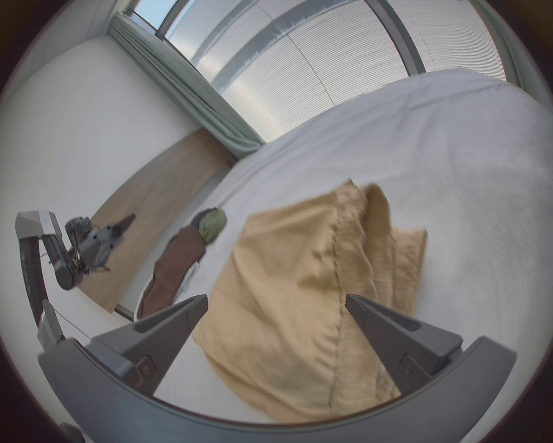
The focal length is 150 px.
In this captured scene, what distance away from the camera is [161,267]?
1.343 ft

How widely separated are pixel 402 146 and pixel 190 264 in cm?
55.6

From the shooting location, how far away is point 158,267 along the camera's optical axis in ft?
1.383

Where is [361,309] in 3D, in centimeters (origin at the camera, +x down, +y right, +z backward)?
(4.8, 4.7, -6.7)

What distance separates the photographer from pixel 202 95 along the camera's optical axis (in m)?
0.882

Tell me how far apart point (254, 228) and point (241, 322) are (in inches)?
5.46

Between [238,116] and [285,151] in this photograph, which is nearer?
[285,151]

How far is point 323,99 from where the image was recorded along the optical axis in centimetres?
86.4

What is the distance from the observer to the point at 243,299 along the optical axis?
154mm

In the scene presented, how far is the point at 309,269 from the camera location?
5.24 inches

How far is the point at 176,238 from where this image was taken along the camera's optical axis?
0.506 m

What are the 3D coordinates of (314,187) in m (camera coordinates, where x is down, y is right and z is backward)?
(-0.065, 0.073, -0.277)

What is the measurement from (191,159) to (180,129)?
0.325m

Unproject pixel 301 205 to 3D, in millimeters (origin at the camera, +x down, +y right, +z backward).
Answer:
(-21, 33, -188)

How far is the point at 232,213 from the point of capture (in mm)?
467

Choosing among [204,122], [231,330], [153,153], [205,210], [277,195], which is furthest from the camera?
[204,122]

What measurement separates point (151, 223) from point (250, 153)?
0.914 meters

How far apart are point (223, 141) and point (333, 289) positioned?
4.394 feet

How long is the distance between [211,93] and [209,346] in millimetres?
1425

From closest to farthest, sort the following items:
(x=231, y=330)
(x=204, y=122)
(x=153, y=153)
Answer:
(x=231, y=330) → (x=153, y=153) → (x=204, y=122)

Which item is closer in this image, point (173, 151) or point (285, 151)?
point (285, 151)

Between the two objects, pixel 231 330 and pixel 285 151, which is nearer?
pixel 231 330

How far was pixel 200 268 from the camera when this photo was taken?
0.363 metres
